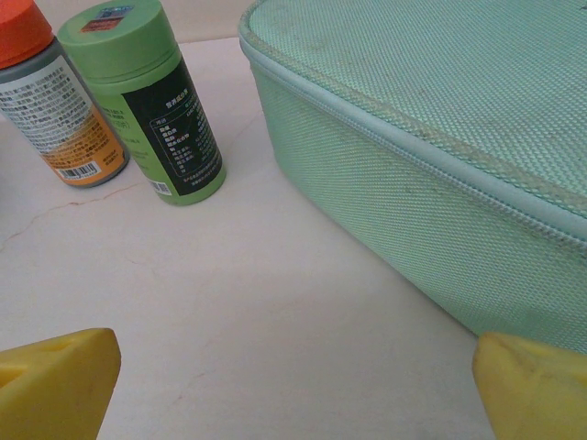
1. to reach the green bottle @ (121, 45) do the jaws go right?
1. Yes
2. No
2
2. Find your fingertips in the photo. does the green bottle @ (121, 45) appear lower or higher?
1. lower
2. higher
2
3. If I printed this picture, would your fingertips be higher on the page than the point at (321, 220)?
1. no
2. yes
1
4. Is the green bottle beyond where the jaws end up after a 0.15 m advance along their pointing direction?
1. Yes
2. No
2
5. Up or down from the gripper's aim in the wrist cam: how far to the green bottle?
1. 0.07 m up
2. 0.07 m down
1
